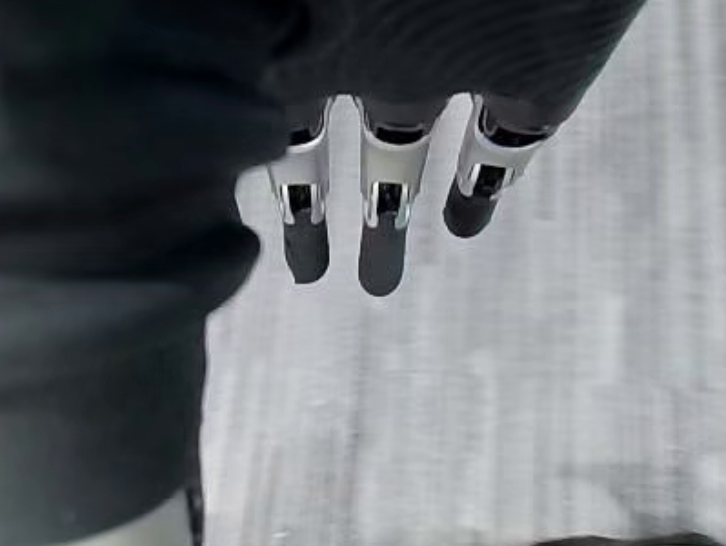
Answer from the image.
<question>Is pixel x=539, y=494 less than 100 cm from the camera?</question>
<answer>Yes.</answer>
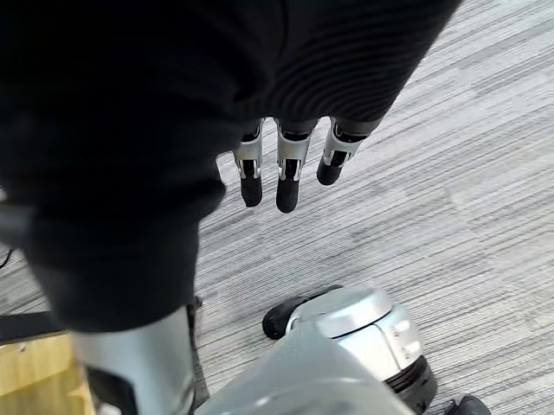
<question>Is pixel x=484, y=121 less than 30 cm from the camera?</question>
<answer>No.</answer>
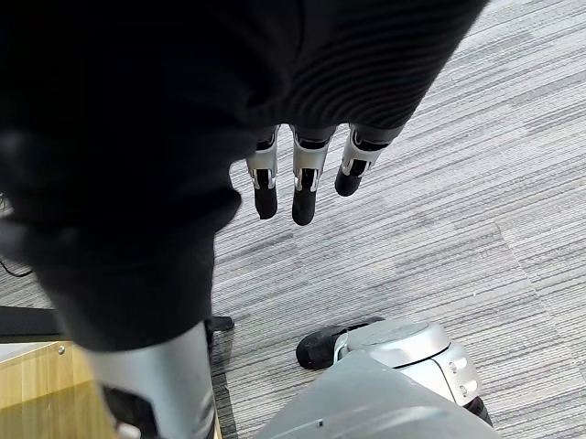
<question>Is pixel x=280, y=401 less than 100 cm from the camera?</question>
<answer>Yes.</answer>
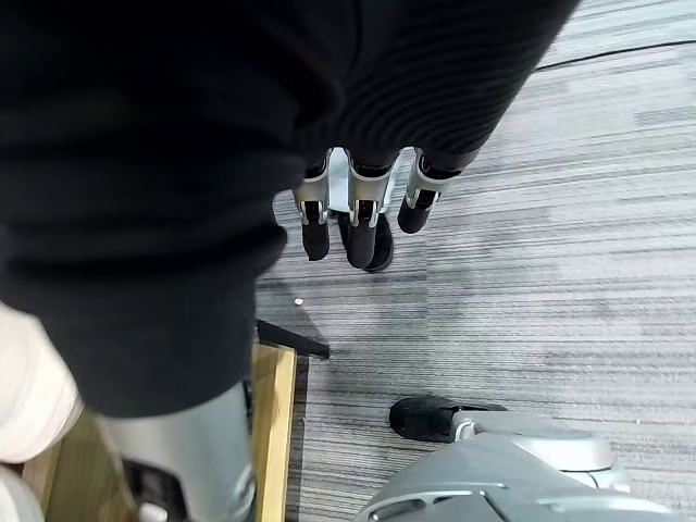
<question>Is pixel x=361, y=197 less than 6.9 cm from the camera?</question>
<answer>No.</answer>
